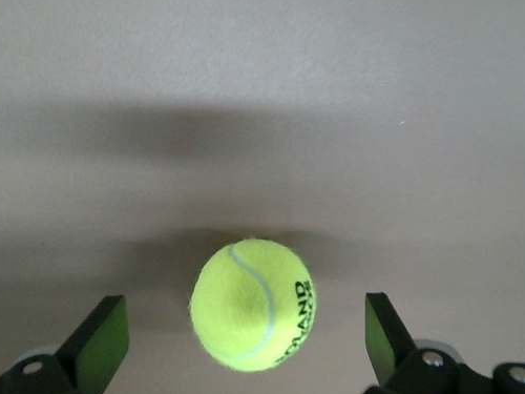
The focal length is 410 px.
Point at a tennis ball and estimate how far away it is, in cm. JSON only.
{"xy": [253, 297], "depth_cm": 20.3}
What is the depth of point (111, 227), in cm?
24.2
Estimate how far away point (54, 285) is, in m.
0.244
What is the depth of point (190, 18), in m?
0.229
